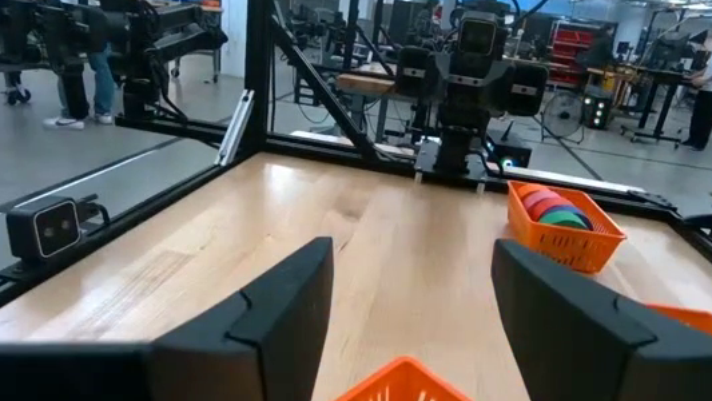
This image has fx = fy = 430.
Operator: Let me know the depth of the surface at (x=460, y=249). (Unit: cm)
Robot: about 52.3 cm
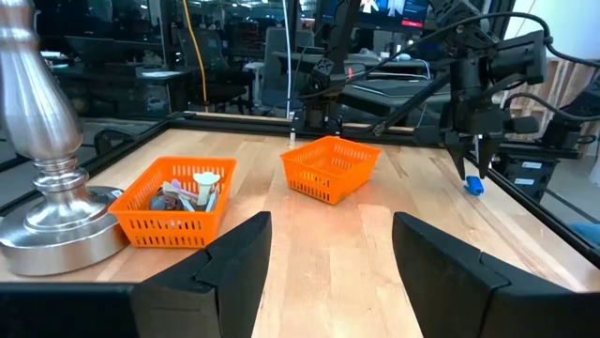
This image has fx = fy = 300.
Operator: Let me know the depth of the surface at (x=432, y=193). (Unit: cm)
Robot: about 53.1 cm
